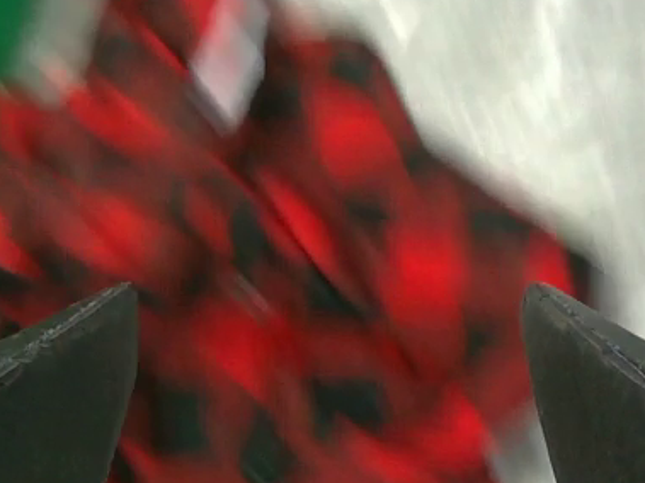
Given the spot at pixel <402, 101> and the spot at pixel <89, 323>, the farther one from the lens is the spot at pixel <402, 101>.
The camera is separated from the spot at pixel <189, 420> by 317mm.
With the spot at pixel <635, 359> set to zero depth, the spot at pixel <465, 101> sits at 258mm.
